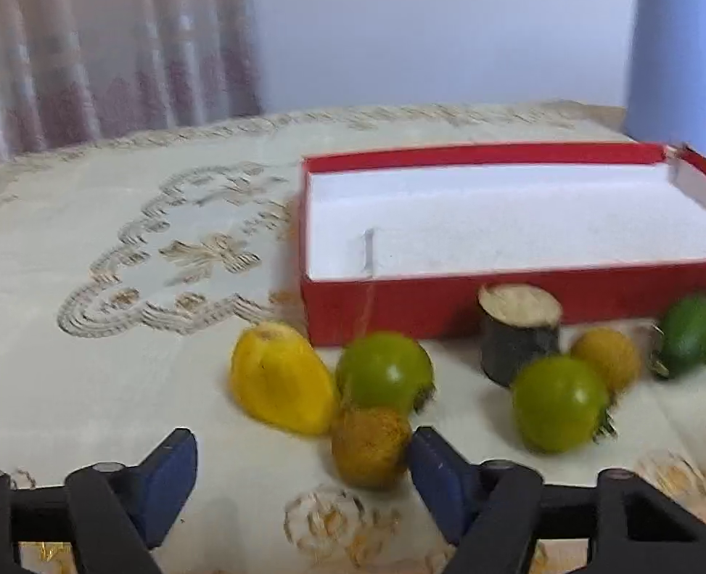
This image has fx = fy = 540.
Distance from the spot at (x=41, y=247) to the spot at (x=138, y=124)? Measure in cm.
Answer:
About 79.5 cm
Distance from the spot at (x=669, y=386) to the spot at (x=26, y=83)? Measure in cm.
Answer:
About 108.0 cm
Distance from the spot at (x=183, y=266) to the spot at (x=246, y=170)? Measure in cm.
Answer:
About 19.0 cm
